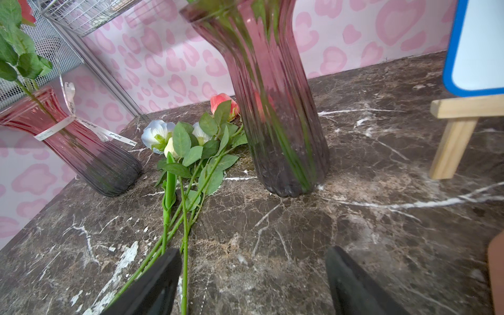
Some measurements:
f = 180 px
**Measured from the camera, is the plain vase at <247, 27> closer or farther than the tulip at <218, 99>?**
Closer

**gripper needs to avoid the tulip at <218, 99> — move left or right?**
Right

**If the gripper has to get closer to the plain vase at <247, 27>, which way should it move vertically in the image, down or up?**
Up

